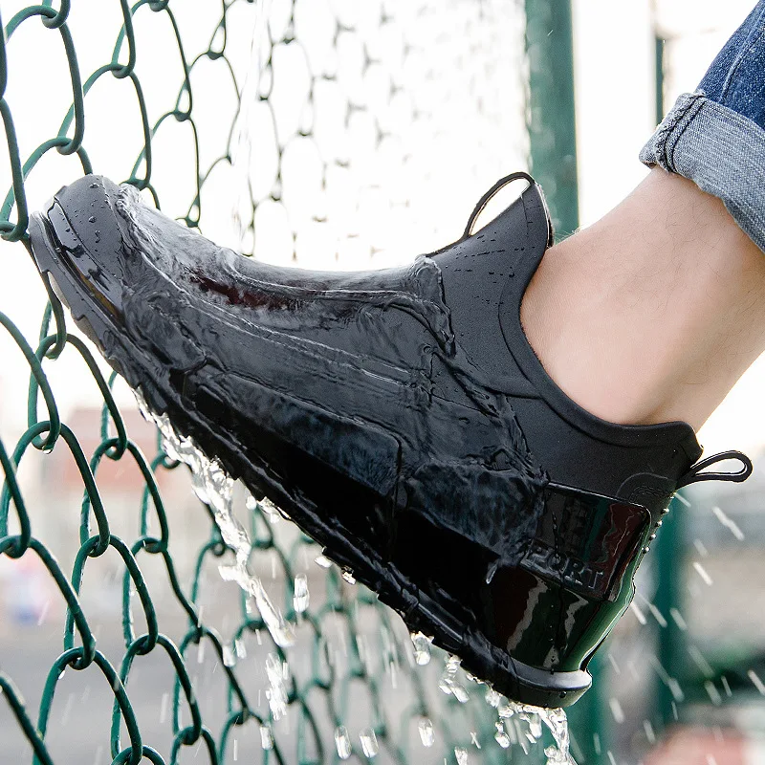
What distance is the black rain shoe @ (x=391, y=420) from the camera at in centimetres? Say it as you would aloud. fifty-three centimetres
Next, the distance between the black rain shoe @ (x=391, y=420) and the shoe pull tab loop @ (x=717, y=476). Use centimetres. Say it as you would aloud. fourteen centimetres
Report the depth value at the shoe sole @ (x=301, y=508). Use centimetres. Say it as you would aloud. fifty-three centimetres
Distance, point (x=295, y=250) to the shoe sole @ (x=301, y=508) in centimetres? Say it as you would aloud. thirty-three centimetres
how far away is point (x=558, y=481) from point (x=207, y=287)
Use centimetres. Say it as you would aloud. seventeen centimetres
